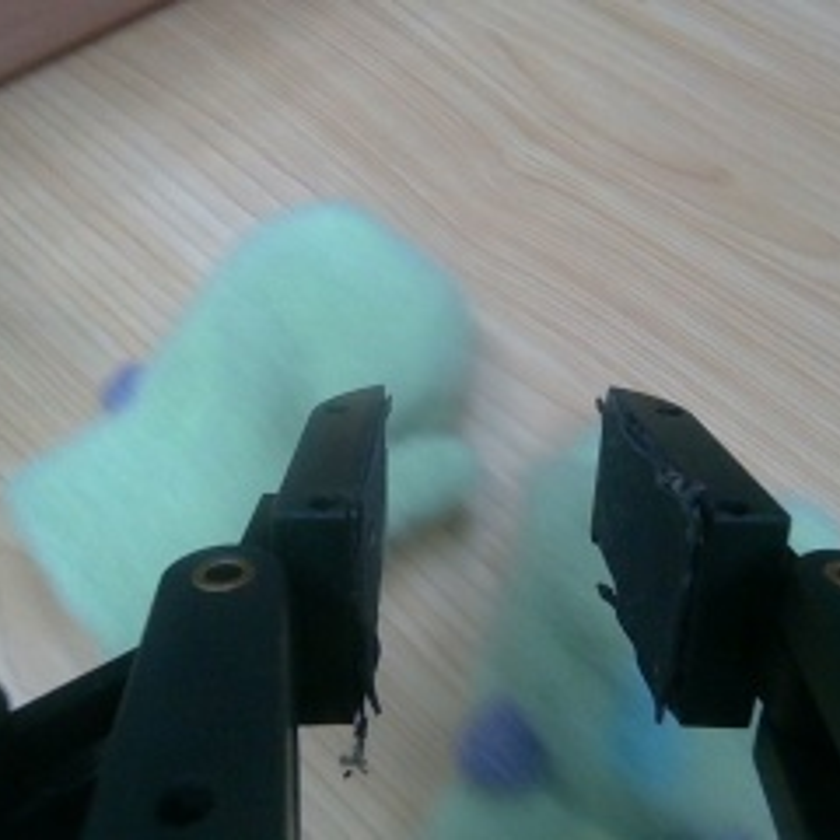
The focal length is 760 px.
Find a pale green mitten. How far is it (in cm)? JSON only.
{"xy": [323, 316], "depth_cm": 17.6}
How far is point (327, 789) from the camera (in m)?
0.151
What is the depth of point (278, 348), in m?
0.174
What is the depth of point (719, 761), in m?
0.132
